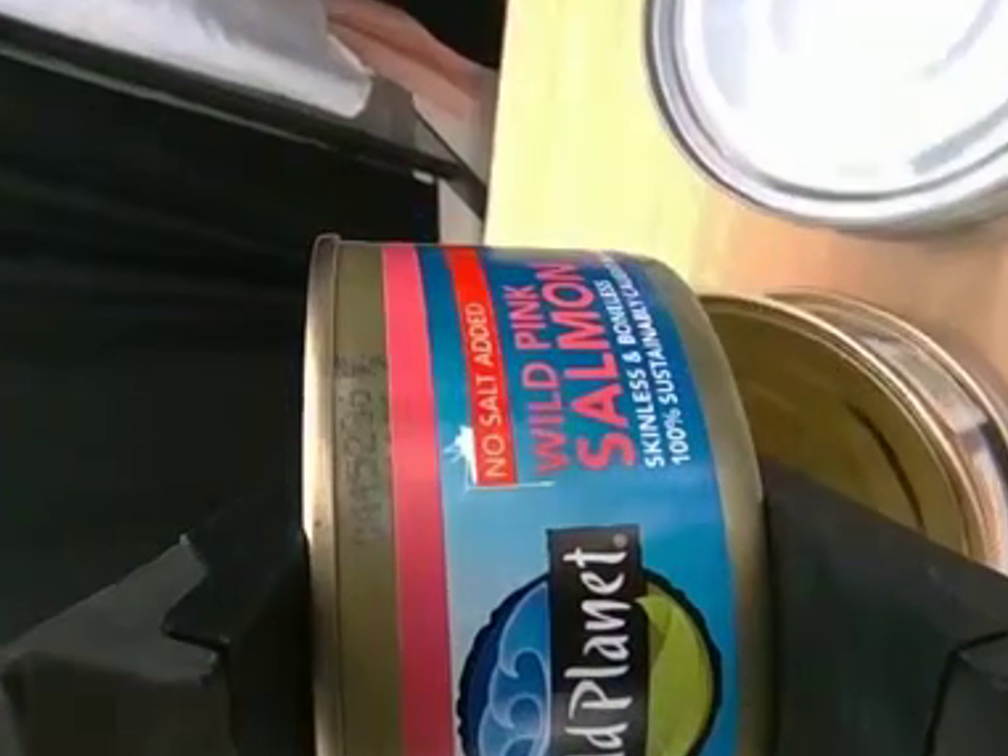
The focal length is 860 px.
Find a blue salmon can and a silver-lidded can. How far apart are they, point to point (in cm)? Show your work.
Blue salmon can: pixel (533, 519), depth: about 7.6 cm
Silver-lidded can: pixel (929, 9), depth: about 14.0 cm
Offset in the image plane: about 9.9 cm
Depth offset = 14.0 - 7.6 = 6.4 cm
Total distance = sqrt(offset in the image plane^2 + depth offset^2) = sqrt(9.9^2 + 6.4^2) = 11.8 cm
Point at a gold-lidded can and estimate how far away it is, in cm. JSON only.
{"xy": [879, 418], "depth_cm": 13.4}
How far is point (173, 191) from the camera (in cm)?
116.3
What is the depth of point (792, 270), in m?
0.22
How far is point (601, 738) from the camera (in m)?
0.08
